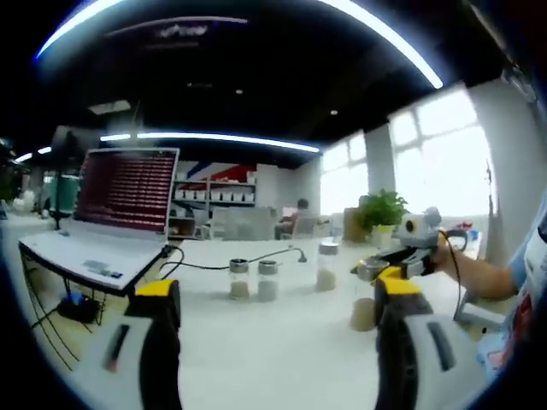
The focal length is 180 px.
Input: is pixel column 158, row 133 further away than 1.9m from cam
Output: yes
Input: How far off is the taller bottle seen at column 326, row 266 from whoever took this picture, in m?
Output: about 0.43m
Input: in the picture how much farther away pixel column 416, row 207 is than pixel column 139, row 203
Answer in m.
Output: about 1.72m
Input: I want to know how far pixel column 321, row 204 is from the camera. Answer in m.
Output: about 4.60m
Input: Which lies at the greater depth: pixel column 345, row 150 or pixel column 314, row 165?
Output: pixel column 314, row 165
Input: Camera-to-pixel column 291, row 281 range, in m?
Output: about 0.49m
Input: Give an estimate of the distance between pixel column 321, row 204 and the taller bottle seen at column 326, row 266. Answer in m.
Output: about 4.29m
